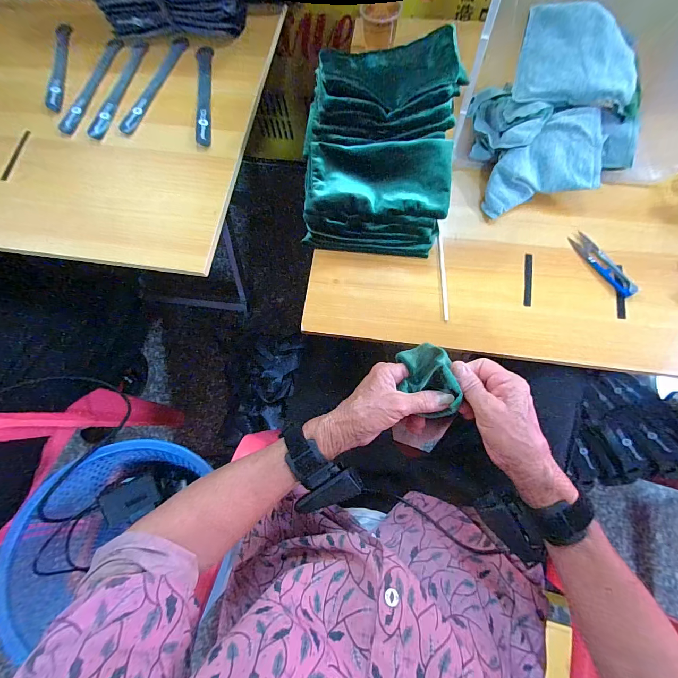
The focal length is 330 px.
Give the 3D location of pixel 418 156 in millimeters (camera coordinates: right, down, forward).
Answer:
(98, -223, 399)

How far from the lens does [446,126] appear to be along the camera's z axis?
398 millimetres

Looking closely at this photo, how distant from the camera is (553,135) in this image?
0.433 m

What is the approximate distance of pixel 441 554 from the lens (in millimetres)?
352

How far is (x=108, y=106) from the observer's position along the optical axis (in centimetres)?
49.5

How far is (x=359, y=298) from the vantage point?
0.436m

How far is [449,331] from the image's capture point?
0.414m

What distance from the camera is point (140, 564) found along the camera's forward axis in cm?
27.1

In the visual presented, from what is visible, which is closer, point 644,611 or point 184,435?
point 644,611

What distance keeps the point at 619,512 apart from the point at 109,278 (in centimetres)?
139.9

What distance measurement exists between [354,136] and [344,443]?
14.76 inches

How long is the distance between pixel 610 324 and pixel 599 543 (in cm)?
25.9

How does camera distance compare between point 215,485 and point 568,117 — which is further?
point 568,117

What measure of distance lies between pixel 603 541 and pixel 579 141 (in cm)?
46.7

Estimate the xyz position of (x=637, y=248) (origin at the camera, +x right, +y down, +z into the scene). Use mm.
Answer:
(393, -118, 429)

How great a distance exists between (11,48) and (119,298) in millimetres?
540

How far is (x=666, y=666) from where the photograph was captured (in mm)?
259

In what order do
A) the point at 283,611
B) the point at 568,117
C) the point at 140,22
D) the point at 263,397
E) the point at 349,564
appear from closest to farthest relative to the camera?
the point at 283,611
the point at 349,564
the point at 568,117
the point at 140,22
the point at 263,397

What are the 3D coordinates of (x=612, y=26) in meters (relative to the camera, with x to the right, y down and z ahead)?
(0.335, -0.383, 0.400)

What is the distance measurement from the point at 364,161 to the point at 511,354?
0.305 metres

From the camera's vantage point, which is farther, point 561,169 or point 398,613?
point 561,169

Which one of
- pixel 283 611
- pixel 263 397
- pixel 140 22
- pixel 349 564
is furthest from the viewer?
pixel 263 397

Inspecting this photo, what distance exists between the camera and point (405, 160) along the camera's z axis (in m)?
0.405
